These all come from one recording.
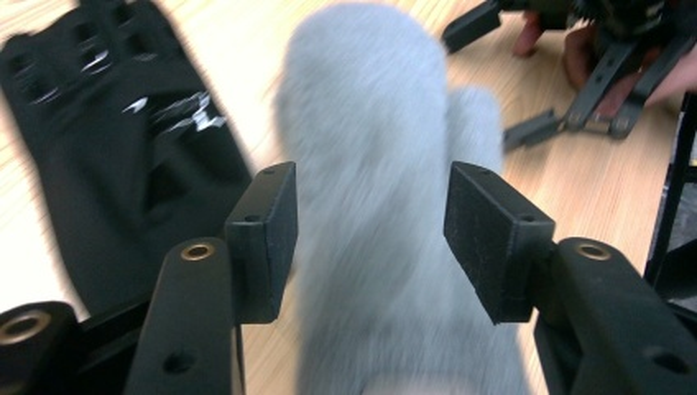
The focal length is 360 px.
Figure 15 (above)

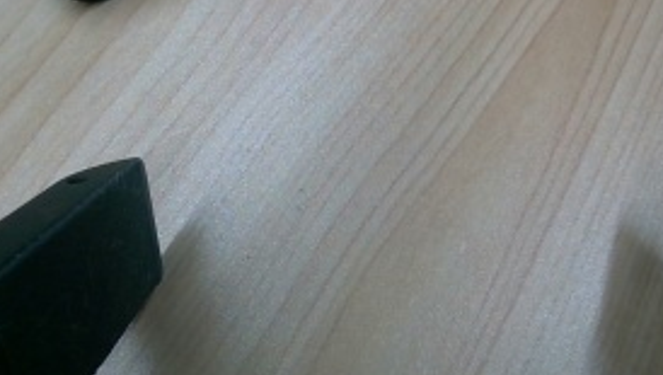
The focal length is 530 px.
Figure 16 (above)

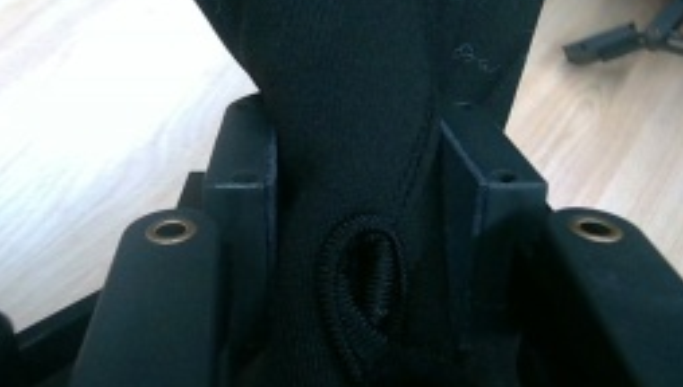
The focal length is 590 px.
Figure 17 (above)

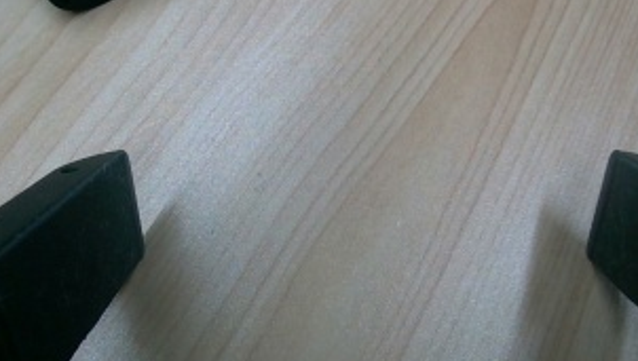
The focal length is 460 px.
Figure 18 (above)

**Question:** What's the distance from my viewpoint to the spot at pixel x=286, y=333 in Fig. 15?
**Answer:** The spot at pixel x=286, y=333 in Fig. 15 sits about 0.174 meters away.

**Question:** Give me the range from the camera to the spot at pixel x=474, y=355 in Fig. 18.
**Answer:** The depth is 0.087 meters.

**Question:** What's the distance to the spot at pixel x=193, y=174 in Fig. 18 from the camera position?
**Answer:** The spot at pixel x=193, y=174 in Fig. 18 sits about 0.103 meters away.

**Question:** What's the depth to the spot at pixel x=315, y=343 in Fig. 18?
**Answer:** Its depth is about 0.089 meters.

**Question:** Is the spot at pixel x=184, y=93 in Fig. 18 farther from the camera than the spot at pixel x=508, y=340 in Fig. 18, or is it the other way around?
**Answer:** I think the spot at pixel x=184, y=93 in Fig. 18.

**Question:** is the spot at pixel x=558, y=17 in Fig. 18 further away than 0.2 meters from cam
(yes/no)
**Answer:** No.

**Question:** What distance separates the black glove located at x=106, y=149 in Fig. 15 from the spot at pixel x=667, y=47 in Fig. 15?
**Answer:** Around 0.291 meters, point to point.

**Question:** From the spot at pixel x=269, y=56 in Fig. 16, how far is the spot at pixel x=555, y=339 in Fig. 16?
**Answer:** I get 0.080 meters.

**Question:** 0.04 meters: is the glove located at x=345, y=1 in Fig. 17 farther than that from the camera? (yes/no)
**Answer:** Yes.

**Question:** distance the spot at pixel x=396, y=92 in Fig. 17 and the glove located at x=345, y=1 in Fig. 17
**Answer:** Somewhere around 0.018 meters.

